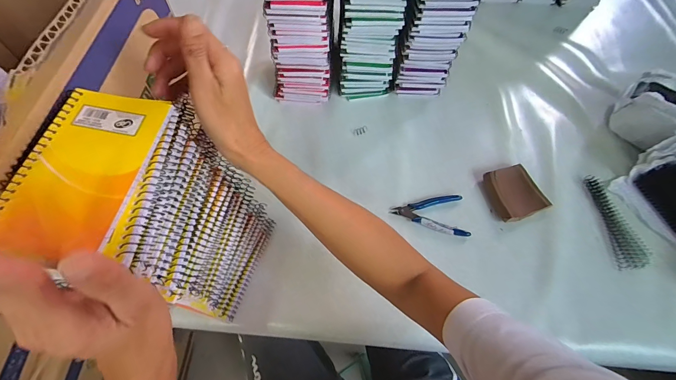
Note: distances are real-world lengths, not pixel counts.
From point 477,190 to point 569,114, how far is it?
0.935ft

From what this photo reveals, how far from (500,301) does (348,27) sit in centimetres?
47.3

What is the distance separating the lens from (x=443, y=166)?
0.58m

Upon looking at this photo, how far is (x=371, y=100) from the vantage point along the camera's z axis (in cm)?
64.3

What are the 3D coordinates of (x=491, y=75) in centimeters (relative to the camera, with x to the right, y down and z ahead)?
(34.2, -25.5, 71.8)

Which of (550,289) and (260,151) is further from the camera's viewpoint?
(550,289)

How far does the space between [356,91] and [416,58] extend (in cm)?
12.6

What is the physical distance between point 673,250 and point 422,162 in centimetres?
41.8

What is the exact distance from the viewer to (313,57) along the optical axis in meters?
0.54

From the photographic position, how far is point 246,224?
0.44m

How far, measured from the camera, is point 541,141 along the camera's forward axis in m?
0.62

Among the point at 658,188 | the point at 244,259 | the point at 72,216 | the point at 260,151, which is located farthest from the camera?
the point at 658,188

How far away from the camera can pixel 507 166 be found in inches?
22.87

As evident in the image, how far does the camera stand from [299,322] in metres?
0.46

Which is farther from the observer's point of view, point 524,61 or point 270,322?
point 524,61

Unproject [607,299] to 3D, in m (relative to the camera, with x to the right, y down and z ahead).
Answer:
(0.405, 0.164, 0.487)

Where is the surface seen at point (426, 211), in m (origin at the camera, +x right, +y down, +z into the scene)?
(0.146, 0.035, 0.534)

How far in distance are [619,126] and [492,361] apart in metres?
0.58

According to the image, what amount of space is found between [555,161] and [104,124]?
2.245 ft

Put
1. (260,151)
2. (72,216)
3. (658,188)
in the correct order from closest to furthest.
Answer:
1. (72,216)
2. (260,151)
3. (658,188)

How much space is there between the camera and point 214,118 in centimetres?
26.6

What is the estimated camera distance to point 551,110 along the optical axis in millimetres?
640

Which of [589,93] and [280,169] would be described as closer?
[280,169]
